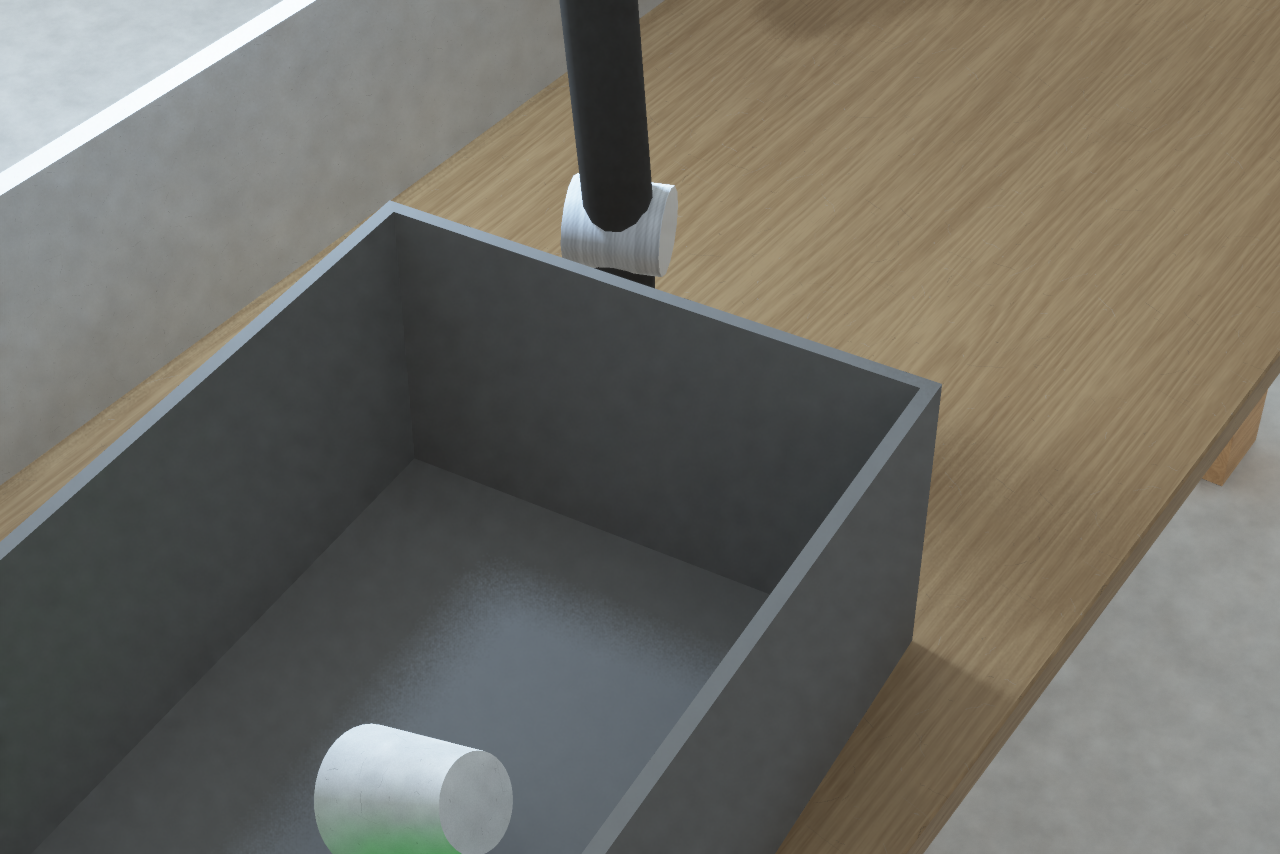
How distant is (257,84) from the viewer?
165.5 cm

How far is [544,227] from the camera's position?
6.001 feet

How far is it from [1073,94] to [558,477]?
725mm

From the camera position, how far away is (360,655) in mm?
1448

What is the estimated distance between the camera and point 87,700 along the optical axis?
1.323 metres

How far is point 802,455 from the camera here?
4.597 feet

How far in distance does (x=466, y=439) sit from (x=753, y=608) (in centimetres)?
24.2

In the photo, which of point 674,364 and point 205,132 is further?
point 205,132

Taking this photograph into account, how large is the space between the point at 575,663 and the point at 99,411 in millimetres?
446

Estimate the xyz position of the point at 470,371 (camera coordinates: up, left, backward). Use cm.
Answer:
(3.8, 11.7, -151.4)

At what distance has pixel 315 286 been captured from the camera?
1.403 m

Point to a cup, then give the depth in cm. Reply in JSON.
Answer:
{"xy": [409, 795], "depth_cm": 123.9}

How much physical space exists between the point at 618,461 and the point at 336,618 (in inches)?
8.55

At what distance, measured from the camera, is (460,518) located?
1.551 metres

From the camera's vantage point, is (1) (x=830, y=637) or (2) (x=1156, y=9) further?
(2) (x=1156, y=9)

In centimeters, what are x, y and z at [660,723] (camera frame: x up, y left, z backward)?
(-18.9, -1.3, -140.3)

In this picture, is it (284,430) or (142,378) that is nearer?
(284,430)

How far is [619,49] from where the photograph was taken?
4.719ft
